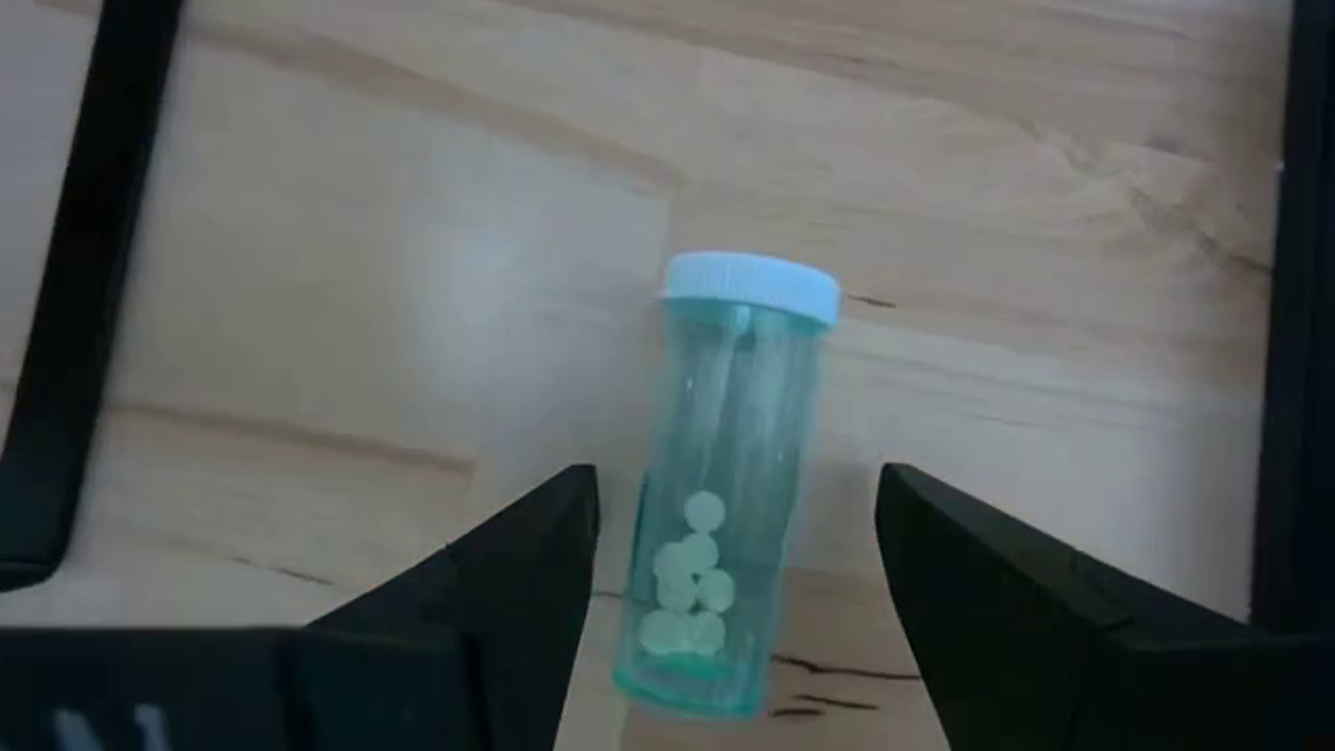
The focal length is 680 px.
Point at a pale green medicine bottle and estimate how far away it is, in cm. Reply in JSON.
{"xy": [747, 303], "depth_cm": 9.8}
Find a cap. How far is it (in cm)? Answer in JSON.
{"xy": [712, 274], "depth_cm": 9.8}
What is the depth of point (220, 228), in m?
0.109
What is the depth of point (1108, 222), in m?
0.124
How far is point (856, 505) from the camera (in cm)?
11.4
